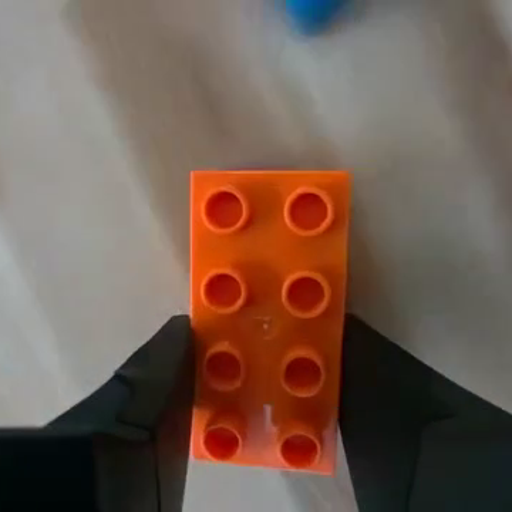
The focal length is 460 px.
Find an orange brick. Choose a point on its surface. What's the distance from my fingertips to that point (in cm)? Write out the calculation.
Where the fingertips would meet: pixel (263, 341), depth ≈ 11.0 cm
Orange brick: pixel (268, 313), depth ≈ 8.8 cm
Forward = object depth − fingertip depth = 8.8 − 11.0 = -2.2 cm
Right of the fingertips ≈ -0.1 cm
Down from the fingertips ≈ -0.9 cm
Straight-line distance = √(forward² + right² + down²) = √((-2.2)² + (-0.1)² + (-0.9)²) = 2.4 cm
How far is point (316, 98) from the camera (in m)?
0.10
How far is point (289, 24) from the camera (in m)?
0.10
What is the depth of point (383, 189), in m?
0.10
